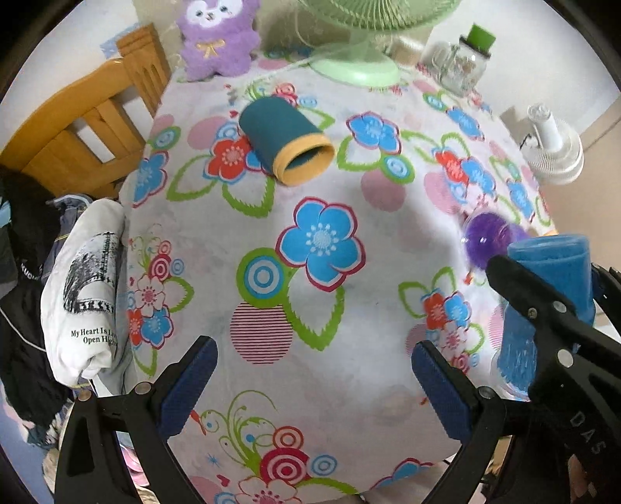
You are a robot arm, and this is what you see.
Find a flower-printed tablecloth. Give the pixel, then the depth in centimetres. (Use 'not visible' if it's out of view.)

(349, 349), 21.1 centimetres

